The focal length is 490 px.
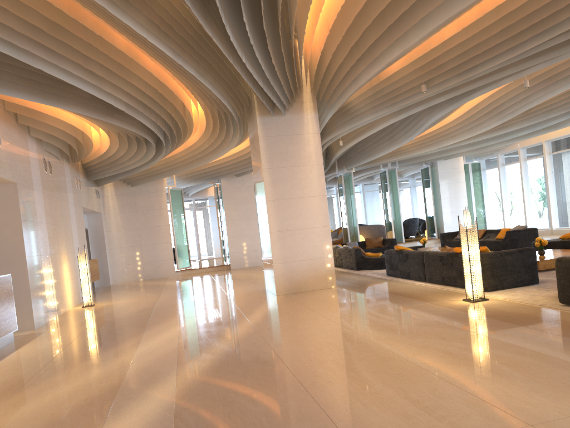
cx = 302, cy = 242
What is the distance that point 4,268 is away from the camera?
8613 mm

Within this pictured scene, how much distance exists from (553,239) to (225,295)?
7.89 meters

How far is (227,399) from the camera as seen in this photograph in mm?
3829

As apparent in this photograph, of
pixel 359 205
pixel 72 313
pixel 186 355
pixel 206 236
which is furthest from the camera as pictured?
pixel 359 205

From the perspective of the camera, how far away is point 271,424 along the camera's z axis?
323cm

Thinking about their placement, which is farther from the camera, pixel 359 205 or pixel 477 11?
pixel 359 205

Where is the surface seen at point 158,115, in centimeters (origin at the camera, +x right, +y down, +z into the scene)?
(-283, -250, 973)

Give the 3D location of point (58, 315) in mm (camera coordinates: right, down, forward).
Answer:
(-5121, 1526, 10386)

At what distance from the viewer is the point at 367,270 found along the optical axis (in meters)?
12.8

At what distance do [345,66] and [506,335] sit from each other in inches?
199

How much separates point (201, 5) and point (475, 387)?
450cm

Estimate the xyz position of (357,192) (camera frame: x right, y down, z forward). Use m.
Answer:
(3.15, -2.86, 28.28)

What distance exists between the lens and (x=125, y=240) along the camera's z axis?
1840 cm

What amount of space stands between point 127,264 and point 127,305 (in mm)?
7927

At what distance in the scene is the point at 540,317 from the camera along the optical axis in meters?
5.39

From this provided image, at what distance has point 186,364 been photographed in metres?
5.07

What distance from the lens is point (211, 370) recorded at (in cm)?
473

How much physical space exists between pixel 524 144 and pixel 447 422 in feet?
61.6

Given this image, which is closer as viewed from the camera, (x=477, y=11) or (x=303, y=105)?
(x=477, y=11)

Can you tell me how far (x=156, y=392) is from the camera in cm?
422

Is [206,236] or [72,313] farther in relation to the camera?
[206,236]

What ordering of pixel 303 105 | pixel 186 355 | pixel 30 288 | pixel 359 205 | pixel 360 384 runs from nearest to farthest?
pixel 360 384 < pixel 186 355 < pixel 30 288 < pixel 303 105 < pixel 359 205

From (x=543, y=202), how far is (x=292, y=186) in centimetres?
1316
